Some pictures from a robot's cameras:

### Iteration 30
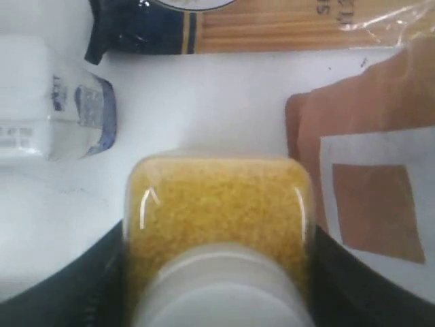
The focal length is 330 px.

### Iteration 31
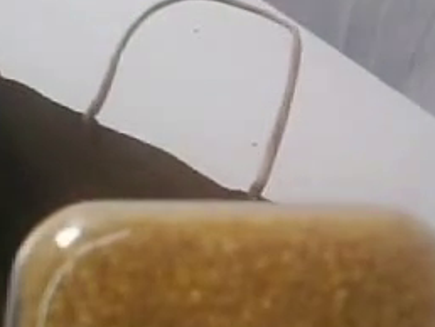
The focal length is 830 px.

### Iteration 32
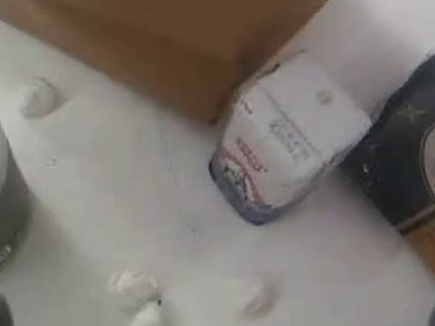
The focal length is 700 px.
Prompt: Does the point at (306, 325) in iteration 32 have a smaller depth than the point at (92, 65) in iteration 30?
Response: No

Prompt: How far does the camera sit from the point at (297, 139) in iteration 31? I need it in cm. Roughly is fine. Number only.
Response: 67

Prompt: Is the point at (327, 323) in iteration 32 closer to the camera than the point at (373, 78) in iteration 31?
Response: Yes

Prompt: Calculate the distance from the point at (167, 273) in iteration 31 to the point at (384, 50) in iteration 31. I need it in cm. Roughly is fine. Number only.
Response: 74

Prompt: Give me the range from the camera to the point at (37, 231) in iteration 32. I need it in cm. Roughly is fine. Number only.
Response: 36

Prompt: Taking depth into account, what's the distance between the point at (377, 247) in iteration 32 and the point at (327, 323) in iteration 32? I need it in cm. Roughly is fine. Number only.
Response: 5

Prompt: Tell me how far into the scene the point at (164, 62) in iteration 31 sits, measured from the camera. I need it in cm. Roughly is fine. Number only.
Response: 71

